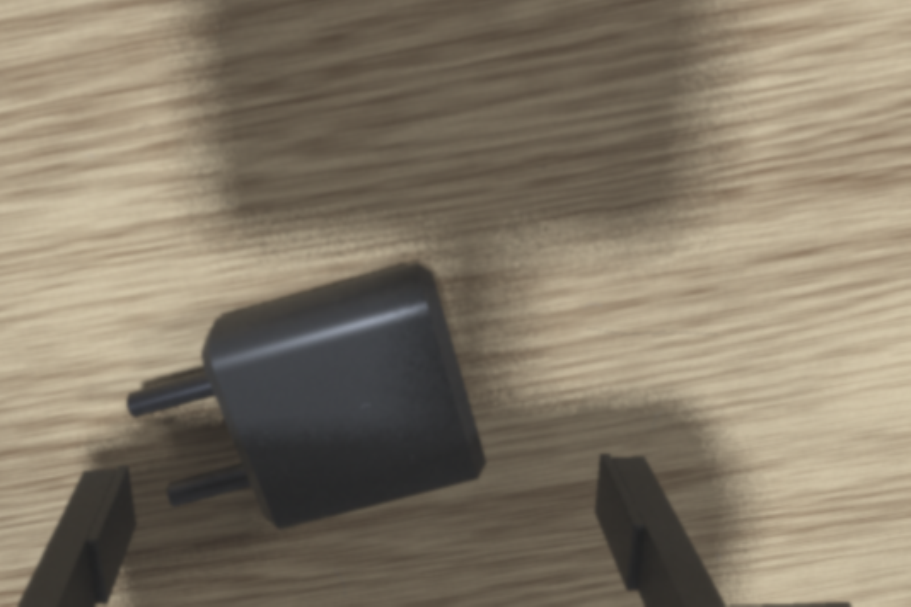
**What's the fingertip-to-target distance if the target is the plug?**
14 millimeters

